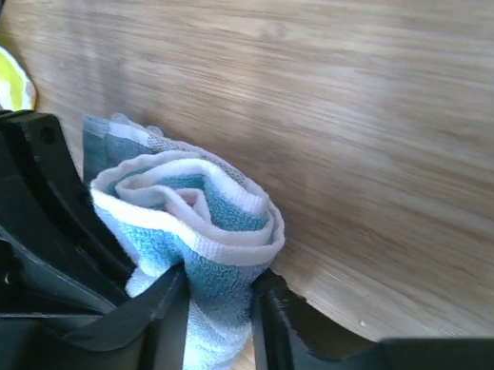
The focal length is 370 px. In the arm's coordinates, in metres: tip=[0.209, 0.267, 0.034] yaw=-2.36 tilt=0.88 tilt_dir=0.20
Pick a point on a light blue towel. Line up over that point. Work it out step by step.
Light blue towel: at (174, 204)
Going straight down, the gripper lands at: (257, 253)
Gap right in the image ≈ 0.001 m
Gap up in the image ≈ 0.035 m
Image right, in the arm's axes = (cos(yaw), sin(yaw)) = (cos(-2.36), sin(-2.36)) = (-0.710, -0.704)
Image up, in the arm's axes = (-sin(yaw), cos(yaw)) = (0.704, -0.710)
Move = gap right × image right + gap up × image up = 0.001 × (-0.710, -0.704) + 0.035 × (0.704, -0.710) = (0.024, -0.026) m
Target = tip + move = (0.209, 0.267) + (0.024, -0.026) = (0.233, 0.241) m
Length of the move = √(0.024² + (-0.026)²) = 0.035 m
Lined up to begin with (within 0.02 m)? 0.035 ≥ 0.02, so no
